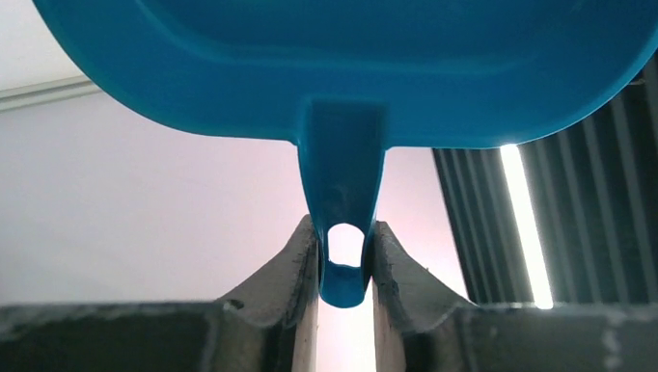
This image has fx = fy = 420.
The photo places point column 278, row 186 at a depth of 90 centimetres.
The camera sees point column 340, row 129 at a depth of 10 centimetres.
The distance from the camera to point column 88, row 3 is 9 centimetres.
